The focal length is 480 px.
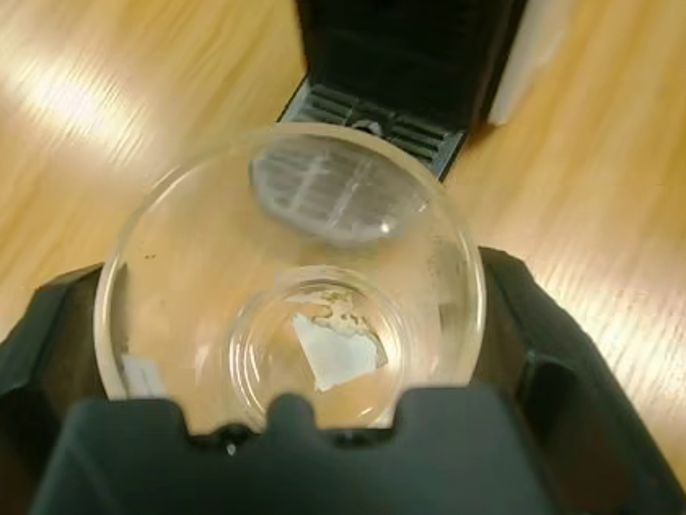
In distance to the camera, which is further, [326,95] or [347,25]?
[326,95]

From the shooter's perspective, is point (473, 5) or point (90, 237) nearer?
point (473, 5)

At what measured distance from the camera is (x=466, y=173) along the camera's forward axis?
0.823 feet

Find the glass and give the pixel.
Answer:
[290, 198]

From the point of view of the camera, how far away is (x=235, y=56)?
29.0 cm

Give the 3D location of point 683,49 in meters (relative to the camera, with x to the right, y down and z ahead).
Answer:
(0.168, -0.103, 0.267)

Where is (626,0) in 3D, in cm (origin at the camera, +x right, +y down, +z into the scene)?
(14.7, -13.4, 28.1)

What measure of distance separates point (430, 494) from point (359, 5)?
0.190m

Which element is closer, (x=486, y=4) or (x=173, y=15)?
(x=486, y=4)

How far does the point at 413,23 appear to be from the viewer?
193mm

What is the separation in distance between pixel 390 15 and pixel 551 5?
5.8 centimetres

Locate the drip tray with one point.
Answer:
(382, 132)

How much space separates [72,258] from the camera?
0.249 metres

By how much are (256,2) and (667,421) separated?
30.3cm

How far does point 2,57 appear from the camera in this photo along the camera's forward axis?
12.09 inches

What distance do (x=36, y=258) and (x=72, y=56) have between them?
5.46 inches

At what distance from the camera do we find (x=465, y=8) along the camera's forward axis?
17.8 centimetres

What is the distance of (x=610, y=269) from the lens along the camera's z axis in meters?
0.229

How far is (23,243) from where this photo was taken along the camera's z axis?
0.838 feet
